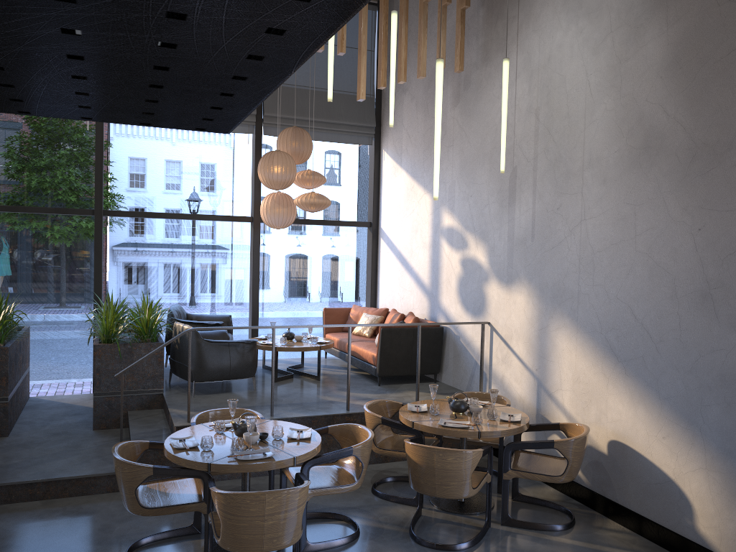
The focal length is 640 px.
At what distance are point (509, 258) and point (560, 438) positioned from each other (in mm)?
1841

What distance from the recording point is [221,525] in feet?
11.8

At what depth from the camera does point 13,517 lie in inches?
193

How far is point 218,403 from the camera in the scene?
21.2 feet

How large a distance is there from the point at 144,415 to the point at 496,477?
11.8ft

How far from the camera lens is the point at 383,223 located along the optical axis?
376 inches

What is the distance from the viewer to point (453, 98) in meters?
7.64

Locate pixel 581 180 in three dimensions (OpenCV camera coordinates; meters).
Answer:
(1.86, -0.83, 5.54)

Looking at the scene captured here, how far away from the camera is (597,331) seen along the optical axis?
534cm

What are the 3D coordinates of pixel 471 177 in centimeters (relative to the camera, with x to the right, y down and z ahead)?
(118, -112, 723)

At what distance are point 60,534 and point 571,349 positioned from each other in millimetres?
4333

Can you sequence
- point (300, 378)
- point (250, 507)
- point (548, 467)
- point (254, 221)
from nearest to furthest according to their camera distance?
1. point (250, 507)
2. point (548, 467)
3. point (300, 378)
4. point (254, 221)

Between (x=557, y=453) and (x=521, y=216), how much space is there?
89.9 inches

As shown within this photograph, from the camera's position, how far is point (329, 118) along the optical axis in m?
9.31

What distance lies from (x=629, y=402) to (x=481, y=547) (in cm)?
162

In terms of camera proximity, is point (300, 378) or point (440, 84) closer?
point (440, 84)

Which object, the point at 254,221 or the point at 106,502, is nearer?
the point at 106,502

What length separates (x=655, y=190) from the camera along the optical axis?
15.7 ft

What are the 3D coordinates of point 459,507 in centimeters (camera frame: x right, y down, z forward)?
(76, 192, 529)

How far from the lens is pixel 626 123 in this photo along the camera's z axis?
199 inches

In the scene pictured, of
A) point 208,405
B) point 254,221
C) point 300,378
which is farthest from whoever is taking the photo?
point 254,221

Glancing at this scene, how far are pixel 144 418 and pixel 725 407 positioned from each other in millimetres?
5199
